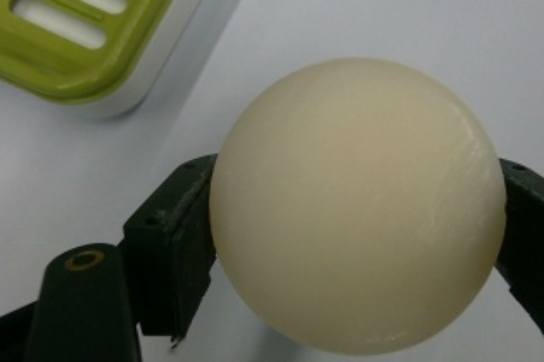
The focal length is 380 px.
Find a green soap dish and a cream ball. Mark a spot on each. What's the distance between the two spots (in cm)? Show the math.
Green soap dish: pixel (69, 16), depth ≈ 15.8 cm
Cream ball: pixel (358, 195), depth ≈ 7.3 cm
Gap in the image plane ≈ 13.1 cm
Depth gap = 15.8 - 7.3 = 8.5 cm
Distance = √(gap in the image plane² + depth gap²) = √(13.1² + 8.5²) = 15.6 cm
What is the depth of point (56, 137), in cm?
15.4
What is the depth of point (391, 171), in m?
0.073
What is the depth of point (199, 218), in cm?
7.9
